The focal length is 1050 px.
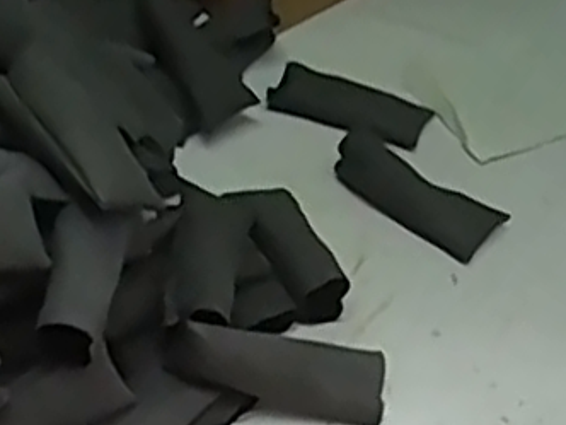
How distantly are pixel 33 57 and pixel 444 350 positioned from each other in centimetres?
25.5

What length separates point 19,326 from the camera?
17.85 inches

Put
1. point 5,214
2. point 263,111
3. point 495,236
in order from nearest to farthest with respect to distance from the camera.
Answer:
point 5,214, point 495,236, point 263,111

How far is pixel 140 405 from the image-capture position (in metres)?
0.492

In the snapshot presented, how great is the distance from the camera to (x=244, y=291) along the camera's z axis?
0.547 m

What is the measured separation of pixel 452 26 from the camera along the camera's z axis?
83.3 centimetres

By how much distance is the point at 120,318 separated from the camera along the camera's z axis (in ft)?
1.719

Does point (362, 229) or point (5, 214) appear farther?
point (362, 229)

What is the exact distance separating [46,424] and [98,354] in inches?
1.55

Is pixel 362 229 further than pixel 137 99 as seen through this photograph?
Yes

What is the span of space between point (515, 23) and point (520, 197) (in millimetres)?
234

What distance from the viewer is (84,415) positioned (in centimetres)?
47.1

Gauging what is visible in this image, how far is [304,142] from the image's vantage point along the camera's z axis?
0.680 m

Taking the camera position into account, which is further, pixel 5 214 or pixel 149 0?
pixel 149 0

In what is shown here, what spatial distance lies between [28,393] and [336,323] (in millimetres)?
175

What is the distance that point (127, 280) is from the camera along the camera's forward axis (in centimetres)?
52.9

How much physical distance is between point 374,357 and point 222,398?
0.261ft

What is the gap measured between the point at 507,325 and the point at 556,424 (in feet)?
0.210

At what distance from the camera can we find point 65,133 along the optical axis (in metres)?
0.478

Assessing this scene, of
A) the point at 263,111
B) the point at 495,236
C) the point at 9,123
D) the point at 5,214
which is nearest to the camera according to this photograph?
the point at 5,214

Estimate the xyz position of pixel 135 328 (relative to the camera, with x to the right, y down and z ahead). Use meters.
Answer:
(-0.073, 0.057, 0.518)

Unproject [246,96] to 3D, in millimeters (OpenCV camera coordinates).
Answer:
(-24, -75, 686)

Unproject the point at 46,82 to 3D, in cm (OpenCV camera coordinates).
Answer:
(-11.2, -6.1, 50.0)
